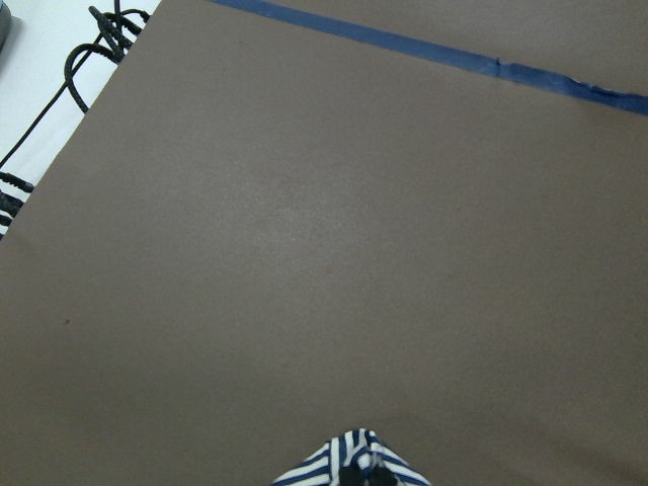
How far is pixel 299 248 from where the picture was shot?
23.2 centimetres

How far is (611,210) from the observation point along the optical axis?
0.20m

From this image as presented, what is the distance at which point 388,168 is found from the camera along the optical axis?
23.3cm

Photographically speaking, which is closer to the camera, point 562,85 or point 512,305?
point 512,305

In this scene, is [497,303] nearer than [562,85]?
Yes

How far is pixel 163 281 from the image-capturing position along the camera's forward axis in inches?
9.69

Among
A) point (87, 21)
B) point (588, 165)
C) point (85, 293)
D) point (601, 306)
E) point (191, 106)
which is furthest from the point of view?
point (87, 21)

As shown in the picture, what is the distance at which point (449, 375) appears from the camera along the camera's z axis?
7.63 inches

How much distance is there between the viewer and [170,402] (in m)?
0.22

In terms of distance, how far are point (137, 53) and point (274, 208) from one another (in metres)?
0.16

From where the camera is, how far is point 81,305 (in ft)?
0.84

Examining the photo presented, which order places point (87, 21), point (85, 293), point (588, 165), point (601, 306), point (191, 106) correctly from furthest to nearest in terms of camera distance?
point (87, 21)
point (191, 106)
point (85, 293)
point (588, 165)
point (601, 306)

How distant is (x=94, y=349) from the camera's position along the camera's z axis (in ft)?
0.80

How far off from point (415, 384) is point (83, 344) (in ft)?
0.57

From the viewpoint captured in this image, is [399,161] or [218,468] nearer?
[218,468]

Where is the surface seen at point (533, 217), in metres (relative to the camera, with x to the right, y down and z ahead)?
(0.091, -0.011, 0.206)

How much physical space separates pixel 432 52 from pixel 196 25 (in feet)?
0.52

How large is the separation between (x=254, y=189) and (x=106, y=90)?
0.458 feet

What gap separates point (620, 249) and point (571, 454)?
0.08 m

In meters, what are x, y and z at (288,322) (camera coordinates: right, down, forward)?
(-0.018, 0.038, 0.220)

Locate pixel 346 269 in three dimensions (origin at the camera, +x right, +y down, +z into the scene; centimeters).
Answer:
(1.0, 1.3, 22.1)

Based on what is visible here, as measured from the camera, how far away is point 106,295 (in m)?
0.25

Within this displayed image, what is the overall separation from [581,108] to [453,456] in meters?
0.16
